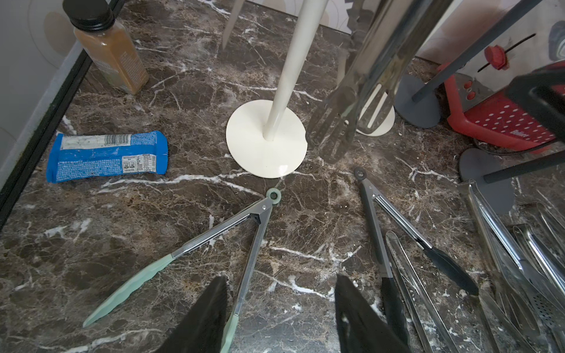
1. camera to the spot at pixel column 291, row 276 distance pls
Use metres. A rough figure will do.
0.28 m.
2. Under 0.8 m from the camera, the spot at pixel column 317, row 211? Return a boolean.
True
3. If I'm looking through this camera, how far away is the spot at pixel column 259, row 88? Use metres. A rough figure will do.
0.37 m.
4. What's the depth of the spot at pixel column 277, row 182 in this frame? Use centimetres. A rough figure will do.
32 cm.
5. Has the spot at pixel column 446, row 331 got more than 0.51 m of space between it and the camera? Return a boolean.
False
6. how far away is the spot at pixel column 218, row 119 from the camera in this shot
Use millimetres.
328 mm.
